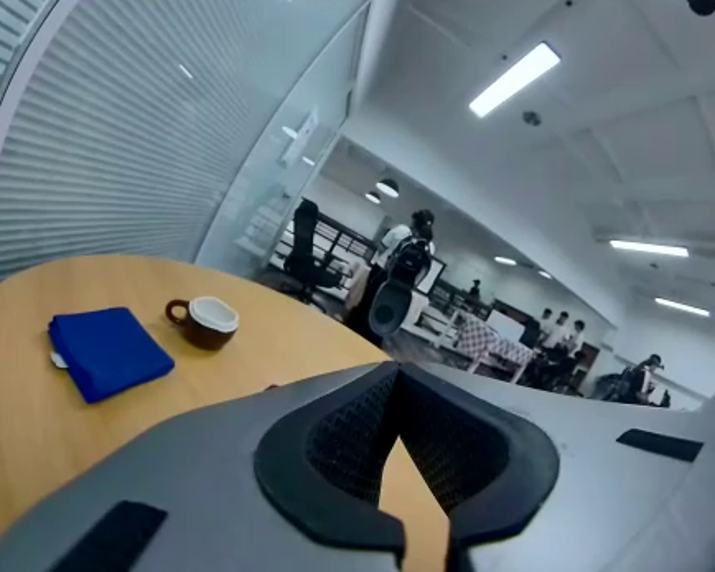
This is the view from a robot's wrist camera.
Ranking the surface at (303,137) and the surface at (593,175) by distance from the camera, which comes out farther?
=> The surface at (593,175).
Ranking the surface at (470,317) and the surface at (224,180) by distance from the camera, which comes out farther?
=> The surface at (470,317).
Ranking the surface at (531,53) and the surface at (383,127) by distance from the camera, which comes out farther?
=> The surface at (383,127).
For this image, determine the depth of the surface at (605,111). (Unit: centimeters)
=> 163 cm.
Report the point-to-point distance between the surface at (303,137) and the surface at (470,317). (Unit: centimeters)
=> 309 cm.
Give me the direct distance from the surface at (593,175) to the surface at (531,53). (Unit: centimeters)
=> 301 cm.
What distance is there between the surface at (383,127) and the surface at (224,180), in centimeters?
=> 284 cm.
